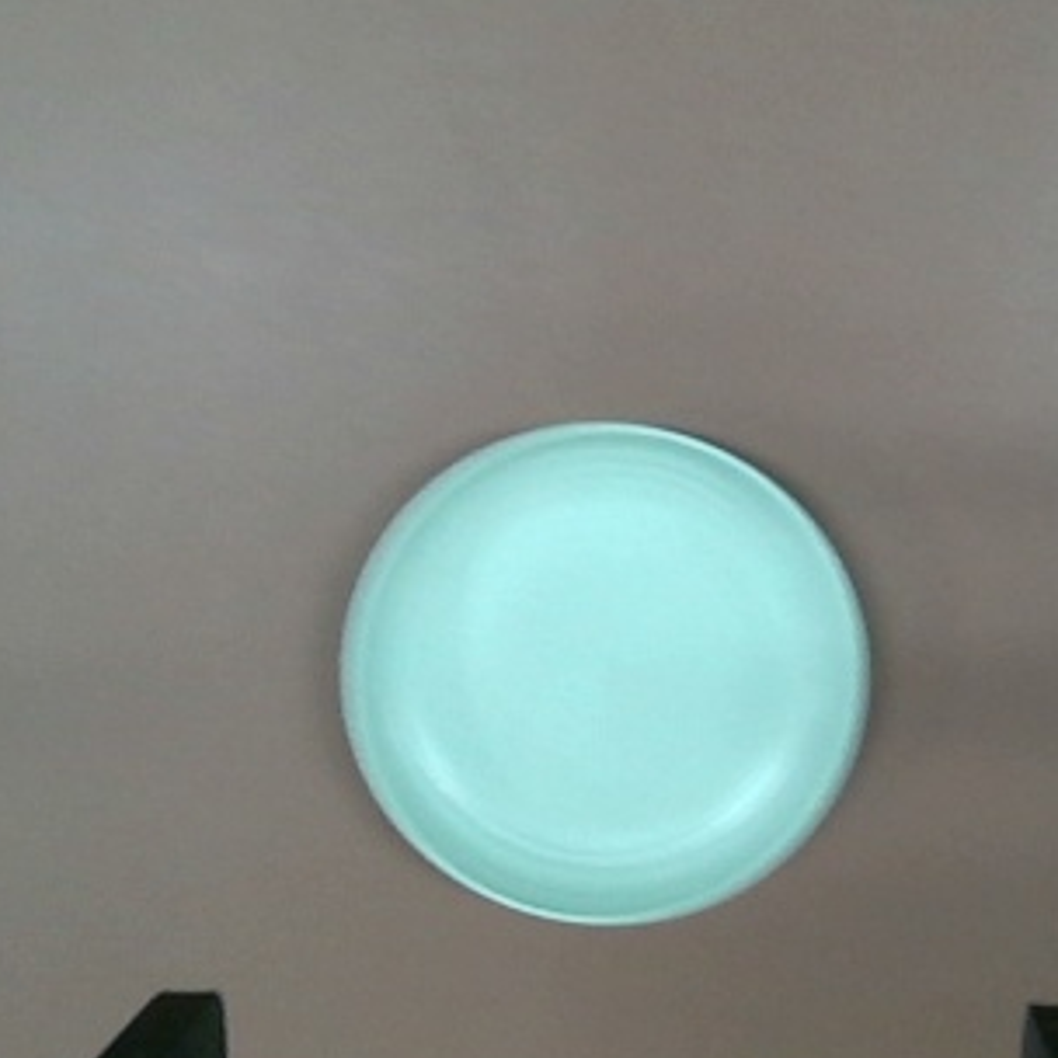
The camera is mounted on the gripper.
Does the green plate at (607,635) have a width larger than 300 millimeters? no
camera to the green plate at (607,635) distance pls 21.4 inches
